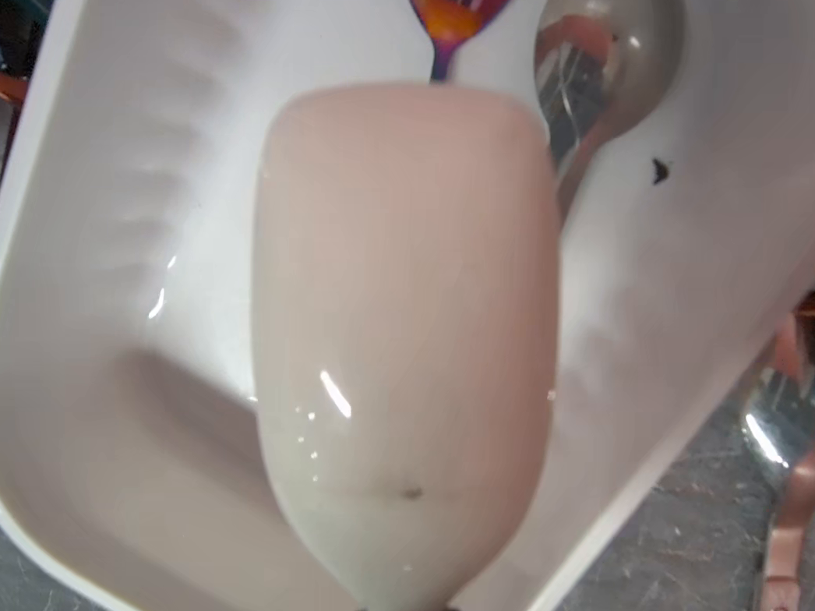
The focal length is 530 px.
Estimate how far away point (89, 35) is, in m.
0.115
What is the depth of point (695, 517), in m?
0.203
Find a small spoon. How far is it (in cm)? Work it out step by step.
Pixel: (608, 49)
Edges: (539, 26), (647, 116)
Apparent size = √((647 − 539)² + (116 − 26)²) = 141 px
Physical size ≈ 4.0 cm
Depth = focal length × physical size / apparent size = 530 × 4.0 / 141 = 15.0 cm
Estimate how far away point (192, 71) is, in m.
0.153
